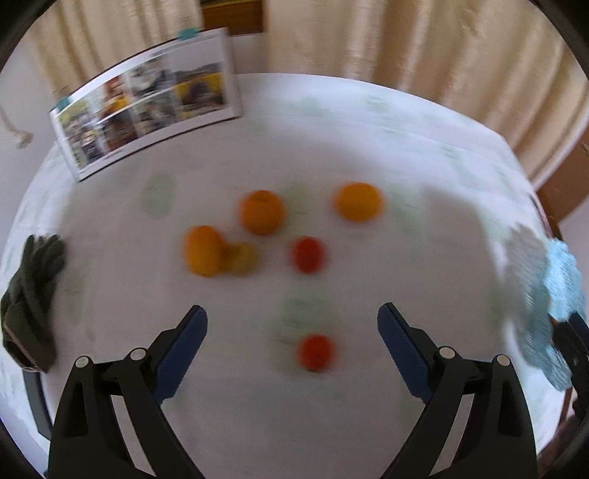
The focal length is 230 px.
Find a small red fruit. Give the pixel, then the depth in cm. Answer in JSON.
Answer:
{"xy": [316, 352], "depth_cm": 14.1}

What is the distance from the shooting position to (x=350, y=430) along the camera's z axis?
0.128 meters

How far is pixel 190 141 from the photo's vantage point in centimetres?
25.9

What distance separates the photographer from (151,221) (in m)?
0.205

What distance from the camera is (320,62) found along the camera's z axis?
1.458 ft

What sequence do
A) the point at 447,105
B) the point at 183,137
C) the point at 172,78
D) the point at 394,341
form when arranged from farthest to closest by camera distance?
the point at 447,105, the point at 183,137, the point at 172,78, the point at 394,341

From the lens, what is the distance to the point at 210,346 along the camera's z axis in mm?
157

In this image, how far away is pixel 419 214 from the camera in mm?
213

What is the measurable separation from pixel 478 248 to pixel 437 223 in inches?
2.59

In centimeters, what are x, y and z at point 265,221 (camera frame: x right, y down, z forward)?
(-2.2, -1.7, 18.0)

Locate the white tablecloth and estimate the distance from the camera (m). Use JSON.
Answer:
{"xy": [331, 133], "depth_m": 0.264}

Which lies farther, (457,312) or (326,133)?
(326,133)

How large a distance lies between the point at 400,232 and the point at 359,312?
9.1 centimetres

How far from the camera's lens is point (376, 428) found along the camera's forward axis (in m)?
0.127

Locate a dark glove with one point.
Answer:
(31, 295)

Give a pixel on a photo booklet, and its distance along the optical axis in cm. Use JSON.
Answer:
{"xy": [147, 100], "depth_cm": 21.1}

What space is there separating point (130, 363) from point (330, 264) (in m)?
0.161

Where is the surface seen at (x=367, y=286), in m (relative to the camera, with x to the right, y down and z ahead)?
(0.063, 0.037, 0.180)

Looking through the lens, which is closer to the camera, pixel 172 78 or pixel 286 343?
pixel 286 343

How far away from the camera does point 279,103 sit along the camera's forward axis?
29.6cm

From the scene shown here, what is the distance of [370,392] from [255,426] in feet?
0.306
